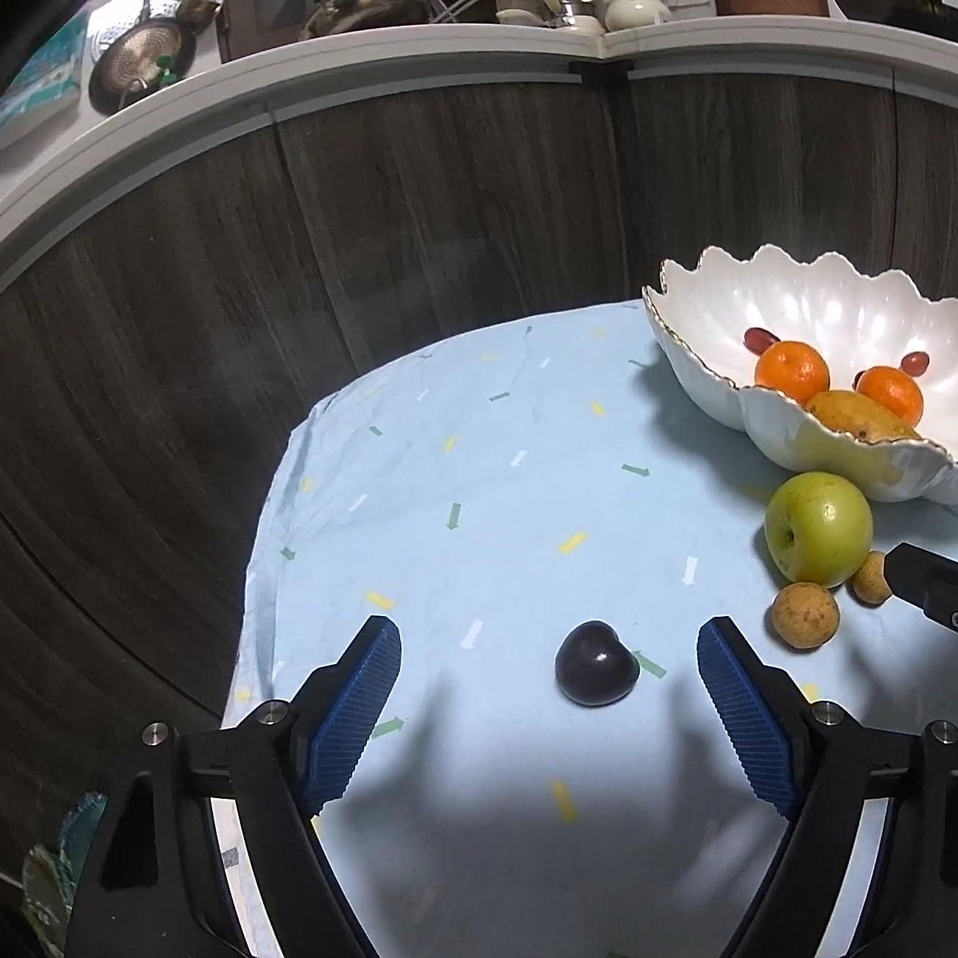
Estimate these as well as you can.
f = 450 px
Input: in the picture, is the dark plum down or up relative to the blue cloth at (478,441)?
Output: down
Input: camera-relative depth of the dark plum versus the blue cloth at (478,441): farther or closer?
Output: closer
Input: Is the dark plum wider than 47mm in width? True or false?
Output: false
